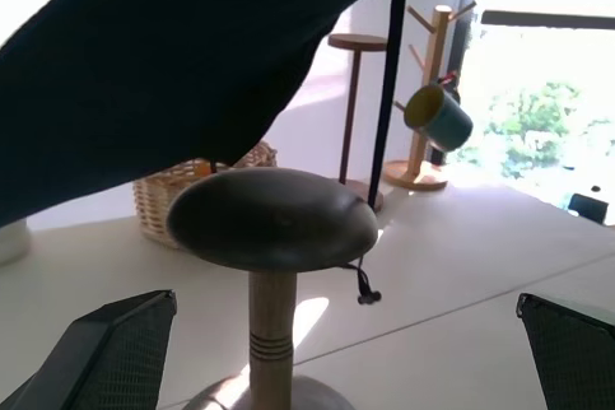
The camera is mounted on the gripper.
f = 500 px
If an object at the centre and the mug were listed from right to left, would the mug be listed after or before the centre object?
Before
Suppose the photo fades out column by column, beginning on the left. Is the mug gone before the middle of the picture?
No
